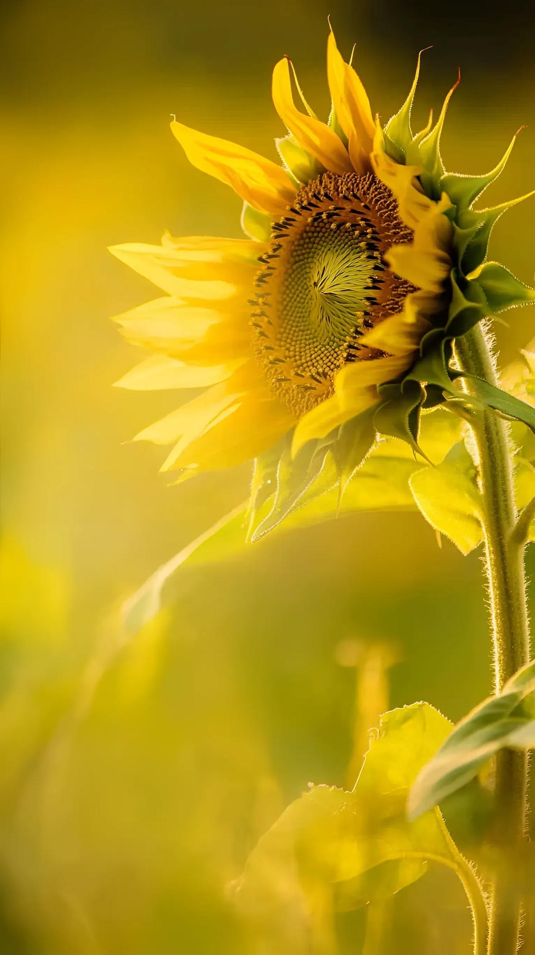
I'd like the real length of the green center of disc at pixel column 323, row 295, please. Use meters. 0.053 m
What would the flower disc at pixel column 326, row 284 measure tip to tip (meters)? 0.087 m
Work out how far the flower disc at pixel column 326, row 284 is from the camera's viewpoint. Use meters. 0.430 m
